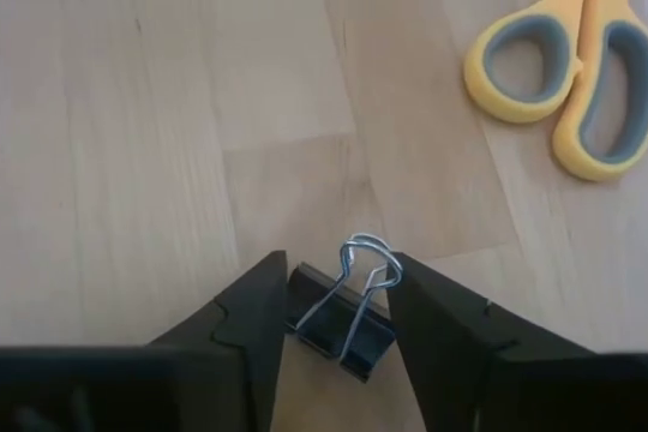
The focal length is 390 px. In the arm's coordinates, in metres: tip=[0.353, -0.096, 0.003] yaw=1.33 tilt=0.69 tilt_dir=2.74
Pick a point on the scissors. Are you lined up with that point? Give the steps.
Scissors: at (577, 29)
Going straight down, the gripper lands at: (330, 286)
Gap right in the image ≈ 0.096 m
Gap up in the image ≈ 0.097 m
Image right, in the arm's axes = (cos(yaw), sin(yaw)) = (cos(1.33), sin(1.33)) = (0.238, 0.971)
Image up, in the arm's axes = (-sin(yaw), cos(yaw)) = (-0.971, 0.238)
Move = gap right · image right + gap up · image up = 0.096 · (0.238, 0.971) + 0.097 · (-0.971, 0.238) = (-0.071, 0.116) m
New position = tip + move = (0.353, -0.096) + (-0.071, 0.116) = (0.282, 0.020) m
Length of the move = √((-0.071)² + 0.116²) = 0.136 m
Lined up (within 0.02 m)? 0.136 ≥ 0.02, so no
